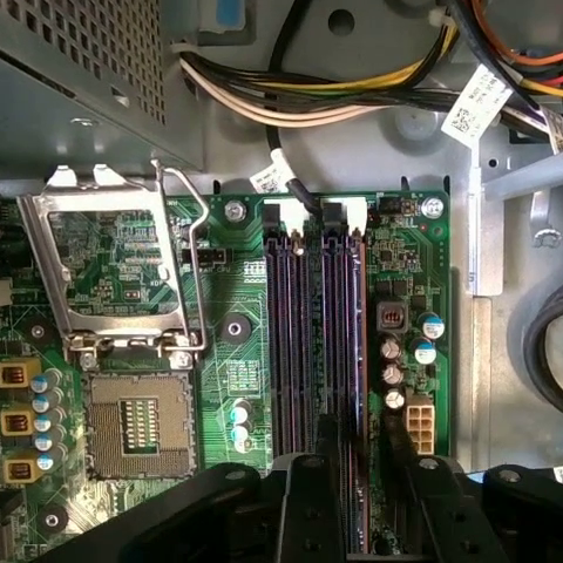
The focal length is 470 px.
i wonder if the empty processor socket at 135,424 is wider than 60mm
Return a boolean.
False
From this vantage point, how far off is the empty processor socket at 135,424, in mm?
177mm
